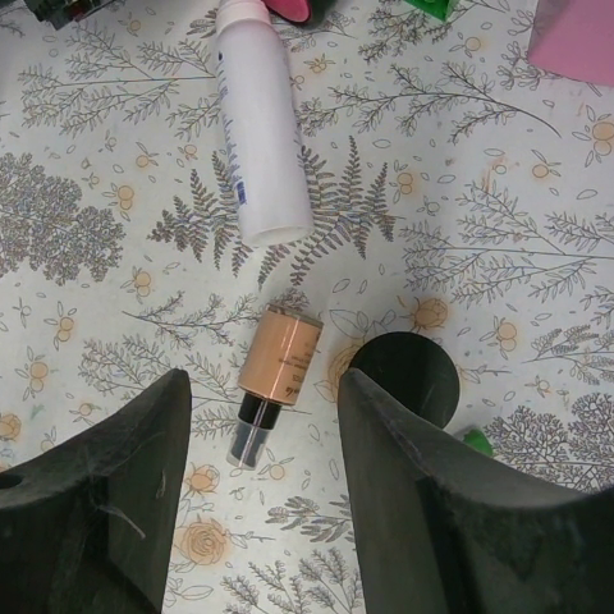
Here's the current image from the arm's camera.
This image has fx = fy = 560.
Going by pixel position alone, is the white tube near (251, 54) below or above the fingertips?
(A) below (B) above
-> (B)
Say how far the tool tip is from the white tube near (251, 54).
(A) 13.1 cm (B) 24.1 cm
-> (B)
